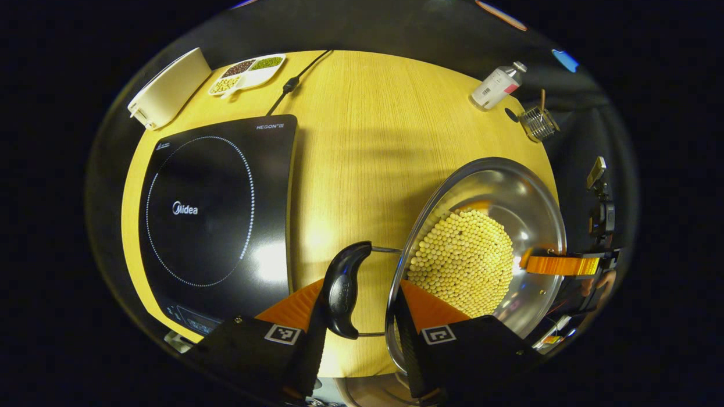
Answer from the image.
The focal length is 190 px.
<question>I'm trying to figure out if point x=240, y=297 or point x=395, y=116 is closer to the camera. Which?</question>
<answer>Point x=240, y=297</answer>
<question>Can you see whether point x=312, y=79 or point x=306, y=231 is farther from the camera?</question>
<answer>Point x=312, y=79</answer>
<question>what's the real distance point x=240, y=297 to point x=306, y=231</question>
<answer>11.7cm</answer>
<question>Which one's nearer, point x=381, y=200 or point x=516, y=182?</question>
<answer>Point x=516, y=182</answer>
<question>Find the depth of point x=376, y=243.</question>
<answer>21.0cm</answer>
